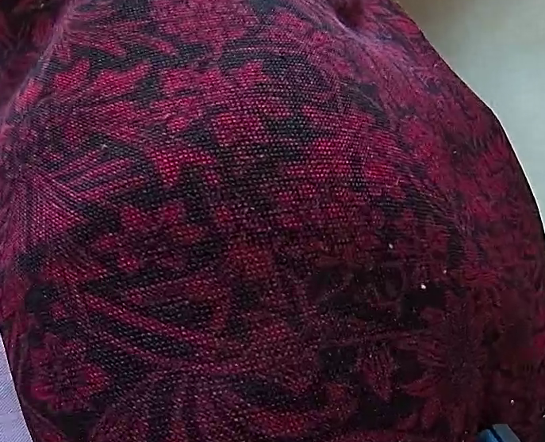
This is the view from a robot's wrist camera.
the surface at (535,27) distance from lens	142 centimetres
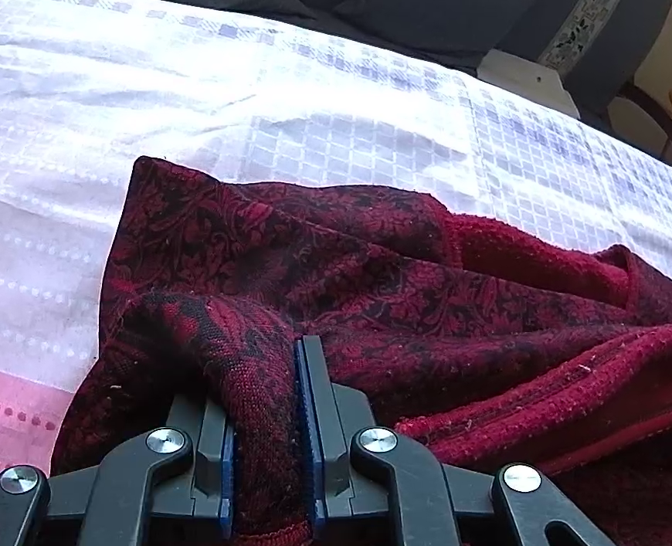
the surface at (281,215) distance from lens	18 centimetres
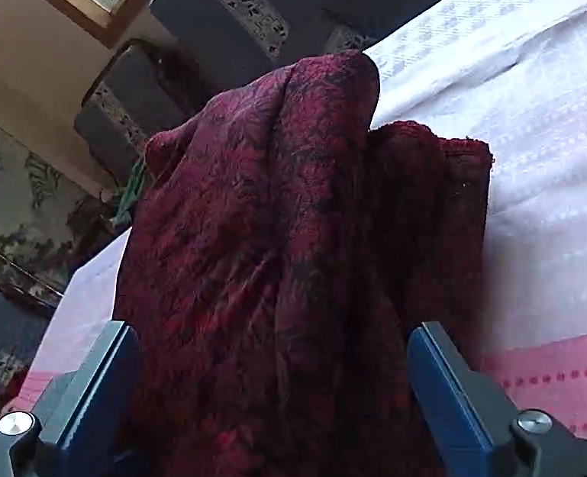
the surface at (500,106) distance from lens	25 centimetres
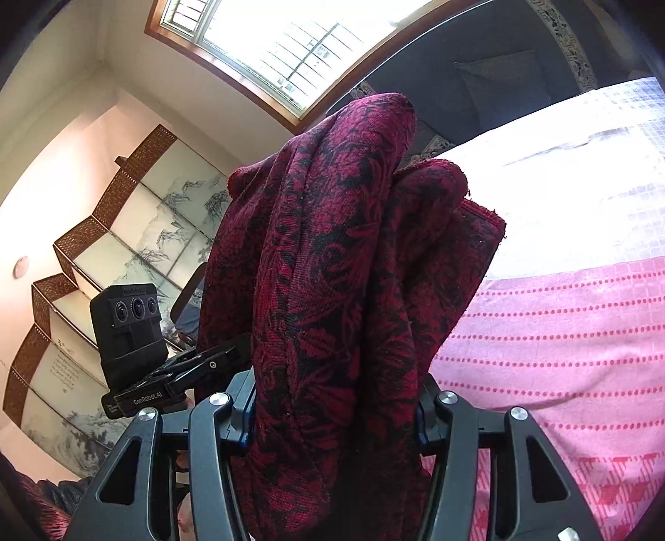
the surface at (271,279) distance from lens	8 centimetres
